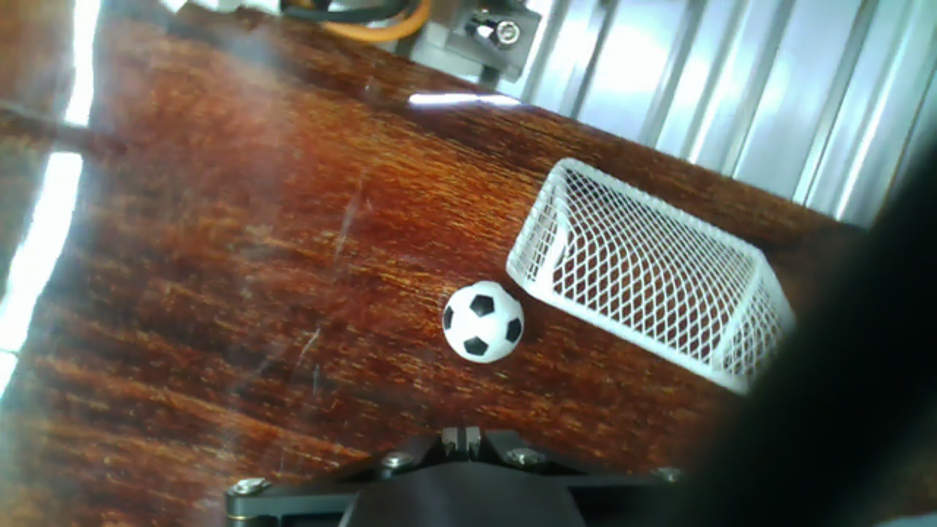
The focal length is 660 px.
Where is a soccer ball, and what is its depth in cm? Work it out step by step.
Position in the image: (483, 314)
Edge pixels: (453, 294), (510, 351)
Size in pixels = √((510 - 453)² + (351 - 294)²) = 81 px
Physical size ≈ 3.4 cm
Depth = focal length · physical size / size in pixels = 660 · 3.4 / 81 = 27.7 cm
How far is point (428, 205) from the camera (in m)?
0.300
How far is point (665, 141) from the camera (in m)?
0.311
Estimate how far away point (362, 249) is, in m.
0.298
